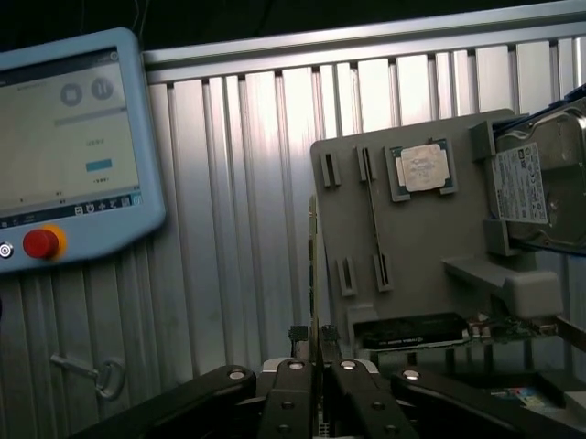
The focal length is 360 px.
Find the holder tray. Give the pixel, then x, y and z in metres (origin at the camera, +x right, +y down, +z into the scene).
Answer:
[413, 266], at (0.124, 0.043, 0.367)

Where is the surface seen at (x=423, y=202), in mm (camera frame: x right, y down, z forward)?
(132, -22, 363)

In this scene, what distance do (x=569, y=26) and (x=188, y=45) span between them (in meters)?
0.388

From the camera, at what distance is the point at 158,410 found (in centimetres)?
8.2

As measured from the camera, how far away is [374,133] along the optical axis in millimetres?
367

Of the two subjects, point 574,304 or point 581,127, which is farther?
point 574,304

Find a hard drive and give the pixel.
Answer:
(540, 187)

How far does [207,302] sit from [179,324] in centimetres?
4.1

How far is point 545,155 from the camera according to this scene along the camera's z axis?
25.6cm

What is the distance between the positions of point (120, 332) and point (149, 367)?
2.03 inches

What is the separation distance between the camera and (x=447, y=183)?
13.82 inches

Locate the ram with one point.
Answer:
(313, 266)

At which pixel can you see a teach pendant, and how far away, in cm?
[63, 155], 37.4 cm

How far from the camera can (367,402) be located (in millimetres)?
85

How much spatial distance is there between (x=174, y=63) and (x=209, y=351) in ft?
1.046

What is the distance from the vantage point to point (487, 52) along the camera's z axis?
0.361 m

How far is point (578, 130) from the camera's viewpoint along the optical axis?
8.76 inches

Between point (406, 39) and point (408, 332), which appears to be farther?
point (406, 39)

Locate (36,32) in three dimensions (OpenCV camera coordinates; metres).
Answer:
(-0.969, -0.727, 1.353)

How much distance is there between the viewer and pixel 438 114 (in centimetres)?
36.8

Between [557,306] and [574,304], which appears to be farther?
[574,304]
